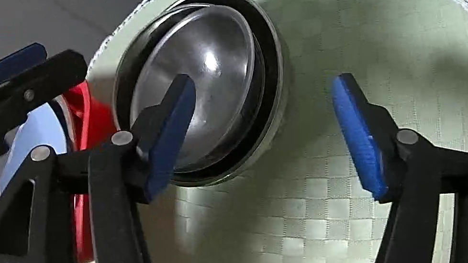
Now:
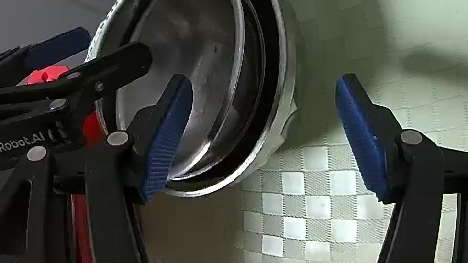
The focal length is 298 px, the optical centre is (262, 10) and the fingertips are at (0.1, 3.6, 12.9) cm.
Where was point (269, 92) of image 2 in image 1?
[266, 107]
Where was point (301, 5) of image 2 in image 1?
[292, 43]
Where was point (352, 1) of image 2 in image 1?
[333, 44]
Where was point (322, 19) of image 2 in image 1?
[307, 56]
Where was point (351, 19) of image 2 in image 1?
[331, 59]
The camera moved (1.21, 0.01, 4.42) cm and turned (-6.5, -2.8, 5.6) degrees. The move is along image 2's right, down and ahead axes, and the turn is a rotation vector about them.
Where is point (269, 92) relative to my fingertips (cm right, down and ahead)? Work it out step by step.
In image 1: (266, 107)
Lens distortion: too large to triangulate
Estimated depth ≈ 13.1 cm
Right of the camera = (x - centre x) × depth / focal length = (269 - 262) × 13.1 / 298 = 0.3 cm
Down from the camera = (y - centre y) × depth / focal length = (92 - 10) × 13.1 / 298 = 3.6 cm
From the fingertips = (right, down, depth) - fingertips = (0.3, 3.6, 13.1) - (0.1, 3.6, 12.9) = (0.2, 0.0, 0.2) cm
If I closed now, would that point be between the fingertips? yes
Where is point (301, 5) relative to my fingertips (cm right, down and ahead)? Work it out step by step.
In image 1: (292, 43)
Lens distortion: small
Without the rotation = (292, 43) rotated by (6.5, 2.8, -5.6) degrees = (308, 5)
Shift in x = 308 - 301 = 7 px, too small to triangulate
Estimated depth ≈ 20.1 cm
Right of the camera = (x - centre x) × depth / focal length = (301 - 262) × 20.1 / 298 = 2.6 cm
Down from the camera = (y - centre y) × depth / focal length = (5 - 10) × 20.1 / 298 = -0.3 cm
From the fingertips = (right, down, depth) - fingertips = (2.6, -0.3, 20.1) - (0.1, 3.6, 12.9) = (2.5, -3.9, 7.2) cm
If I closed now, would that point be between the fingertips? no
